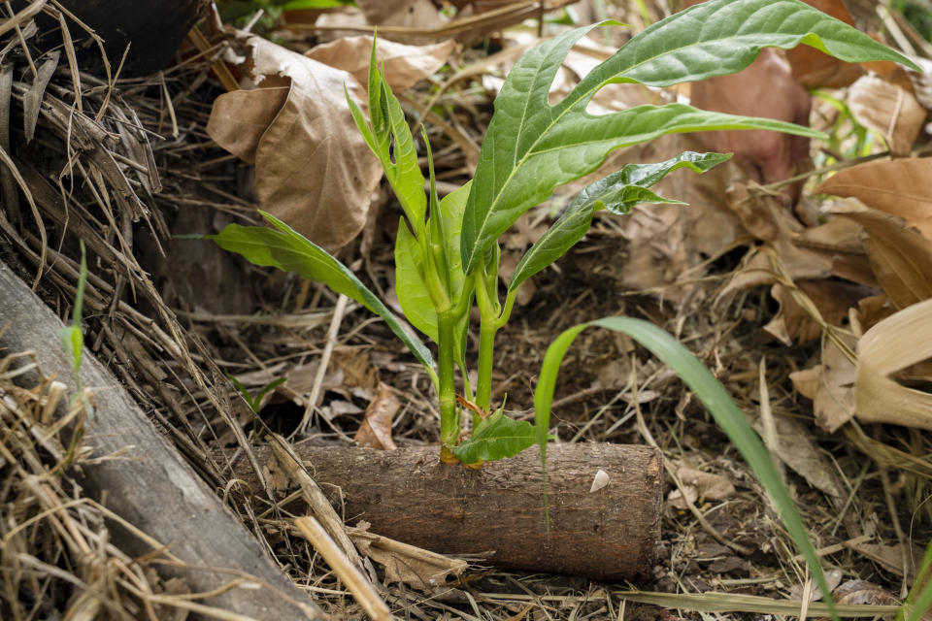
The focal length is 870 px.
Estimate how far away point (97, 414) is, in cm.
32.7
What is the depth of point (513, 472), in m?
0.39
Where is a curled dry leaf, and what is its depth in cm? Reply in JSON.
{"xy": [312, 132], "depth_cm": 43.9}
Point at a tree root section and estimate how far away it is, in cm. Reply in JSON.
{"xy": [502, 505], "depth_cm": 38.6}
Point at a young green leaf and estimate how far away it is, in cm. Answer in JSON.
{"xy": [311, 268], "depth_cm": 40.2}
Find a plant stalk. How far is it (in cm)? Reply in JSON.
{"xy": [447, 386], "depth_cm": 38.8}
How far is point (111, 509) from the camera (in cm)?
31.3
